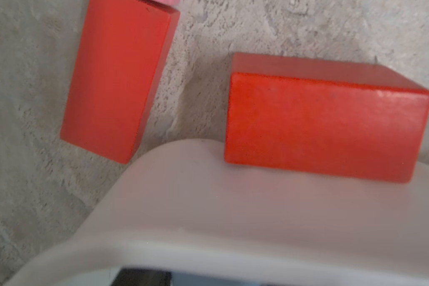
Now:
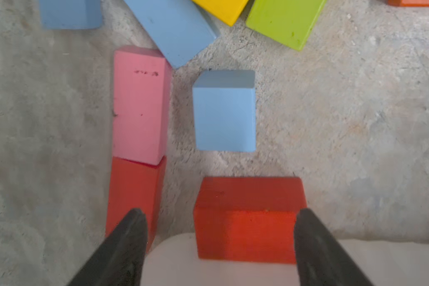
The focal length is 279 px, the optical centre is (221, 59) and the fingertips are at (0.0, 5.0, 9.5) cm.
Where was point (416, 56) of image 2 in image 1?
out of view
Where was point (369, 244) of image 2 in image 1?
out of view
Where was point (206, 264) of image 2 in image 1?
[235, 175]
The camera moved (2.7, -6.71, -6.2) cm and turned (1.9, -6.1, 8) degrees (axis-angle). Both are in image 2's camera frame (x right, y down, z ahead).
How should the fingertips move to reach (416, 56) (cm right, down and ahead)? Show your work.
In image 1: out of view, so can't triangulate
Depth ~ 13.8 cm
Right of the camera = (x - centre x) * depth / focal length = (416 - 221) * 13.8 / 279 = 9.6 cm
Down from the camera = (y - centre y) * depth / focal length = (56 - 59) * 13.8 / 279 = -0.1 cm
From the fingertips = (right, down, depth) - fingertips = (9.6, -0.1, 13.8) - (0.0, 5.0, 9.5) = (9.6, -5.1, 4.3) cm
Would the fingertips close on that exact spot? no
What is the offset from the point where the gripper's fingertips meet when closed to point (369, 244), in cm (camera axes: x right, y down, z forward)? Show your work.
In image 1: out of view, so can't triangulate
Depth ~ 15.4 cm
Right of the camera ~ 8.2 cm
Down from the camera ~ 9.5 cm
From the fingertips = (right, down, depth) - fingertips = (8.2, 9.5, 15.4) - (0.0, 5.0, 9.5) = (8.2, 4.5, 5.9) cm
Would the fingertips close on that exact spot? no
